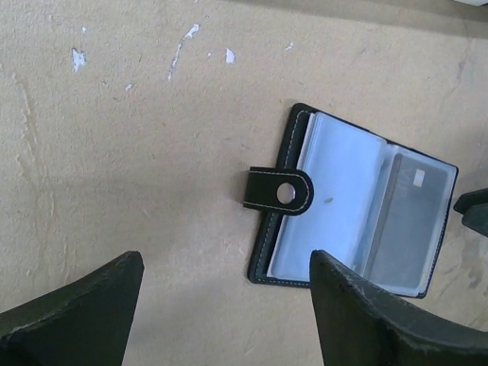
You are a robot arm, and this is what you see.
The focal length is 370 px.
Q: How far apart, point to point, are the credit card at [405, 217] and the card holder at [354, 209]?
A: About 4.7 centimeters
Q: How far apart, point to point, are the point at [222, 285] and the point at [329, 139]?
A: About 10.0 centimeters
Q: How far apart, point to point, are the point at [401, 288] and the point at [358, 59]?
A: About 15.5 centimeters
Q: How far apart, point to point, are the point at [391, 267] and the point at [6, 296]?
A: About 21.9 centimeters
